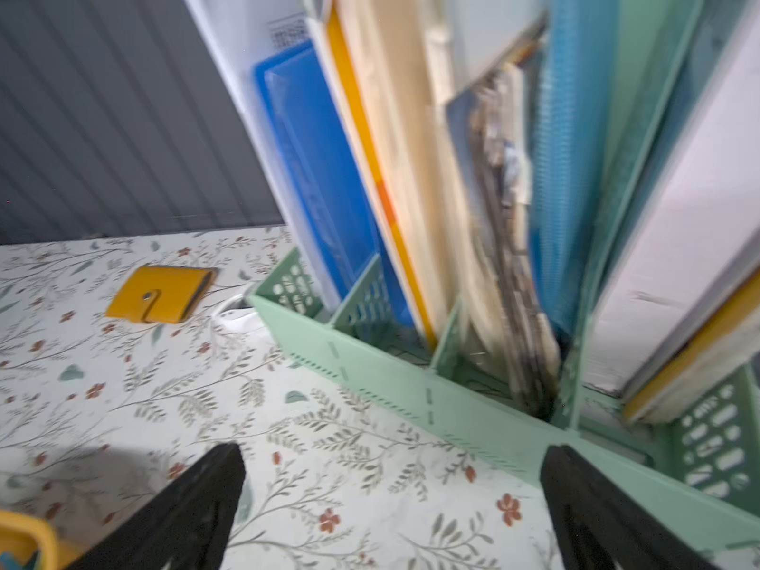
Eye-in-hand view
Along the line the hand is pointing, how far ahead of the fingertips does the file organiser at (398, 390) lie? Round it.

Roughly 5in

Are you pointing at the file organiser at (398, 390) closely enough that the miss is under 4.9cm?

No

